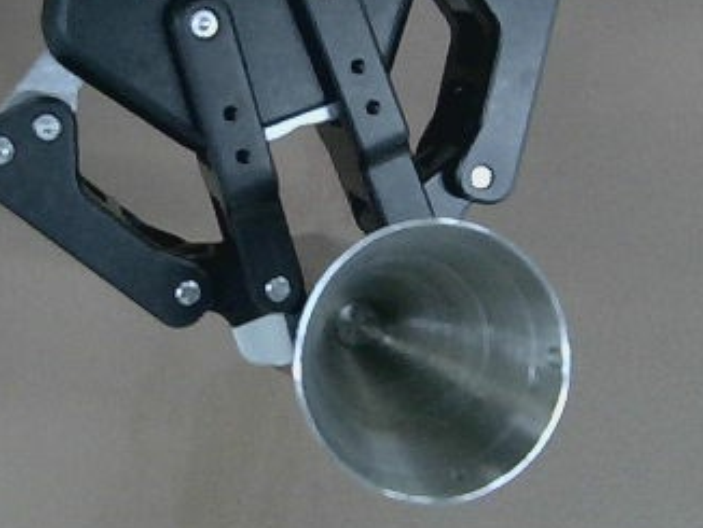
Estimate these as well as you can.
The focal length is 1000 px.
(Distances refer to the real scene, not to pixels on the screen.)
Query: Report the point-to-point distance between the point at column 272, row 477 and the point at column 352, row 54. Use a full sentence.
Result: The point at column 352, row 54 lies at a distance from the point at column 272, row 477 of about 212 mm.
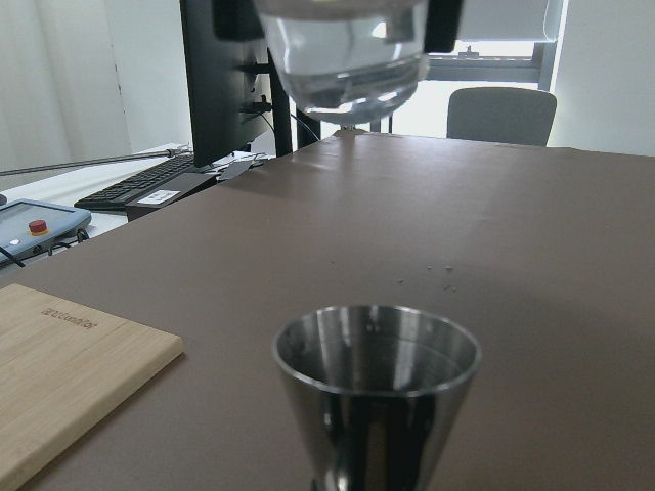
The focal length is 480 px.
Query: Report the point-to-point distance between the point at column 548, row 396 and the point at column 355, row 364. Use a full sentence.
Result: The point at column 355, row 364 lies at a distance from the point at column 548, row 396 of about 315 mm.
